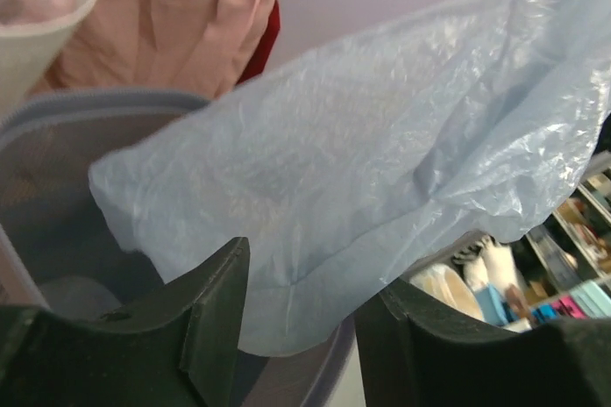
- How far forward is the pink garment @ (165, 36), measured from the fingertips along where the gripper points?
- About 0.357 m.
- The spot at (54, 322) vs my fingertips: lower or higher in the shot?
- Lower.
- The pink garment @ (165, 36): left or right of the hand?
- Left.
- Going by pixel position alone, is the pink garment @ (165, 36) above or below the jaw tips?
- Above.
